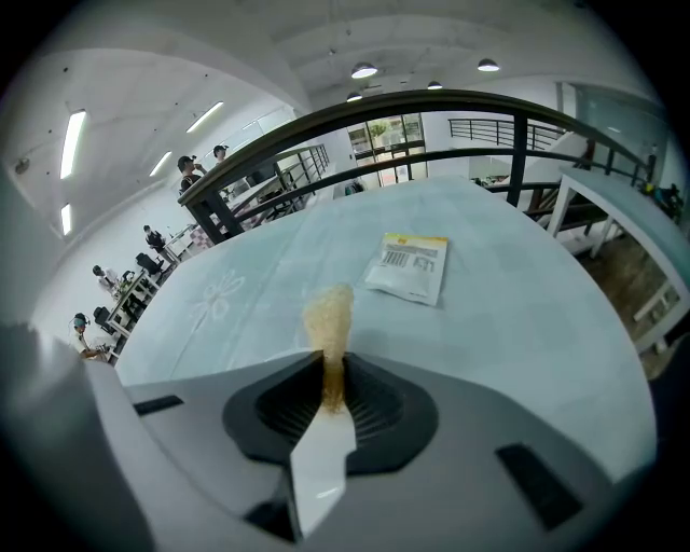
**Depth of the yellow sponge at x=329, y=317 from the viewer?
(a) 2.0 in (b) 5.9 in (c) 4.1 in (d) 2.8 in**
(c) 4.1 in

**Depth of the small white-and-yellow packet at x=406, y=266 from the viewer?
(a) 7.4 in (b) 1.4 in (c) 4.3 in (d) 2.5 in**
(a) 7.4 in

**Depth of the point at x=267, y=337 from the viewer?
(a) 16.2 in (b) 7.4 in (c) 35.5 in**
(b) 7.4 in

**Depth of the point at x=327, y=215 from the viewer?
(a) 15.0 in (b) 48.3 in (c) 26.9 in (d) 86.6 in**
(a) 15.0 in

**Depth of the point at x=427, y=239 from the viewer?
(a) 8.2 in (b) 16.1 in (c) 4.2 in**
(a) 8.2 in

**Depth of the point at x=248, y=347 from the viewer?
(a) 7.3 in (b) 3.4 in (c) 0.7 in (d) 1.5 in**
(a) 7.3 in

